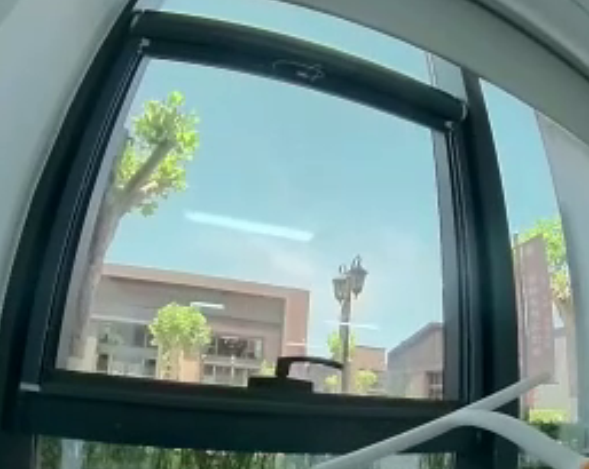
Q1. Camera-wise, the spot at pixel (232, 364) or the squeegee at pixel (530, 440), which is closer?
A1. the squeegee at pixel (530, 440)

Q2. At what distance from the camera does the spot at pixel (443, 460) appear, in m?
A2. approx. 0.571 m

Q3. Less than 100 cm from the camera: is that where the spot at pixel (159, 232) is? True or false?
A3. true

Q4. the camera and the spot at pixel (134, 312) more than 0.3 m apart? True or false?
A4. true

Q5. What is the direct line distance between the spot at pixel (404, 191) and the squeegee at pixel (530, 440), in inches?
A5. approx. 28.0 in

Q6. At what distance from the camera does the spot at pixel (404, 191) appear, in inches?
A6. approx. 32.0 in

